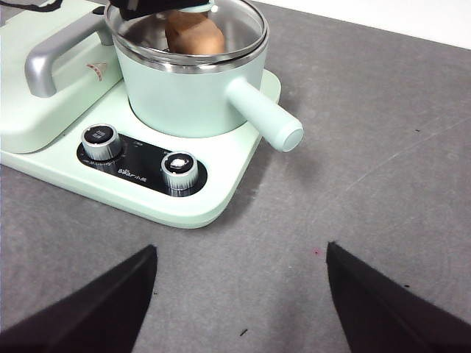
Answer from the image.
- Report the horizontal and vertical correction that brings the gripper in line with the potato at (193, 33).
- Left by 0.048 meters and up by 0.084 meters.
- The potato at (193, 33) — depth?
- 0.338 meters.
